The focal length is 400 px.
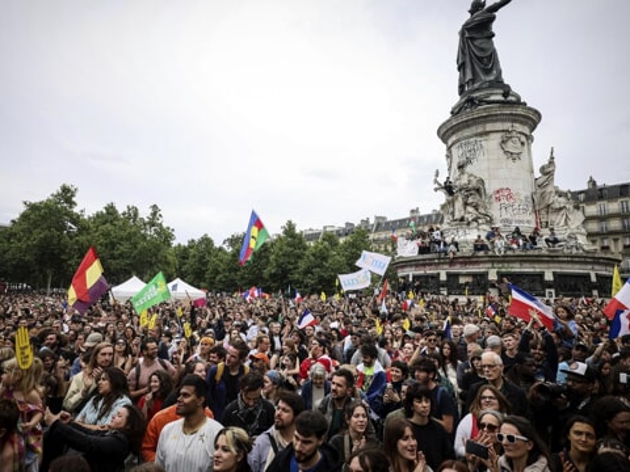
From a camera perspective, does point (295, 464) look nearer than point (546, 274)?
Yes

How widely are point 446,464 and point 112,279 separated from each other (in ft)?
194

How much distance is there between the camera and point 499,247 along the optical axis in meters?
25.8

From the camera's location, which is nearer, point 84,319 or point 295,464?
point 295,464

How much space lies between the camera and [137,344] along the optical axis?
9.29m

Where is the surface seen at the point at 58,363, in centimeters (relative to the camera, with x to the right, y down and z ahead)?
(-442, 220, 682)

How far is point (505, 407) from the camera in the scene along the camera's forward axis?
14.0ft

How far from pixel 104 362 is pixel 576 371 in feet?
20.3

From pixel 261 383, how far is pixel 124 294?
26362 mm

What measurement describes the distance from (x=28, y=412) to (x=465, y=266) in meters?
25.5

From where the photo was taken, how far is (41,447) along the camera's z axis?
3659 mm

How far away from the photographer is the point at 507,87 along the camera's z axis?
31570 mm

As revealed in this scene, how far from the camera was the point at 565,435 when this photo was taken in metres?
3.88

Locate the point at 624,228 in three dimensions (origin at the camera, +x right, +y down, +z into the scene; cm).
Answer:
(4822, -109, 6288)

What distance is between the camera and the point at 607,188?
6770 centimetres

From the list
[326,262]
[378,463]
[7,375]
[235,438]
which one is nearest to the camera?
[378,463]

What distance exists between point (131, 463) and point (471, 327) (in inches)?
231

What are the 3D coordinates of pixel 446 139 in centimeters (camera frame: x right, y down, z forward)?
(1065, -778, 3243)

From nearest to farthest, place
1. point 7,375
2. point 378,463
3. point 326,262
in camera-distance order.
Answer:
1. point 378,463
2. point 7,375
3. point 326,262

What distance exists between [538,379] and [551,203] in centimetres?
2727

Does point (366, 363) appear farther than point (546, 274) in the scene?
No

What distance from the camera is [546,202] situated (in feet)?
95.1

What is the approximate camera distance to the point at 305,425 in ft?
10.9
